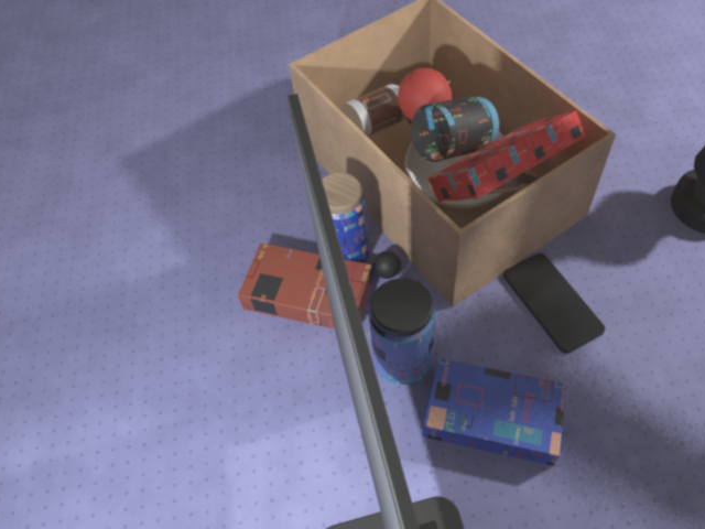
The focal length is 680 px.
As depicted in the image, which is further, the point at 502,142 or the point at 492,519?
the point at 502,142

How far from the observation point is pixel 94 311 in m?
0.97

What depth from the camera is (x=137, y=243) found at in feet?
3.38

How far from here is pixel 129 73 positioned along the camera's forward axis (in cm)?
124.5

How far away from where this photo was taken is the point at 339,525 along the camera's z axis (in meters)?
0.77

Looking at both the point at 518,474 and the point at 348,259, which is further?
the point at 348,259

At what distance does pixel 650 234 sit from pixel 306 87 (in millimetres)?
540

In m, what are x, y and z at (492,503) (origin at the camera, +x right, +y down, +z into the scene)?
(0.163, 0.278, 0.782)

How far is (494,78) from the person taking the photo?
1.01m

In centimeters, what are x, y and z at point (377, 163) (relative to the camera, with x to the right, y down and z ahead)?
(3.3, -13.2, 88.8)

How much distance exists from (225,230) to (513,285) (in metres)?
0.43

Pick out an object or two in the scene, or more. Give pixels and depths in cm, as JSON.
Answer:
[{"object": "jar", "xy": [348, 215], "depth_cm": 86.9}, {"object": "bottle", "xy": [375, 110], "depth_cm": 98.4}, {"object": "ball", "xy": [387, 265], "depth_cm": 93.2}]

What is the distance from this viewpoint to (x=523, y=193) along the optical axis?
0.81 meters

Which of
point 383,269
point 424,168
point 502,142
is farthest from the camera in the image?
point 424,168

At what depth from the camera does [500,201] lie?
3.347 feet

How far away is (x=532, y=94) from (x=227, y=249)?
495 mm

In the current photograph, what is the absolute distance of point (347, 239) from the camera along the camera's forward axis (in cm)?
90.7

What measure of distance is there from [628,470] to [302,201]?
591 mm
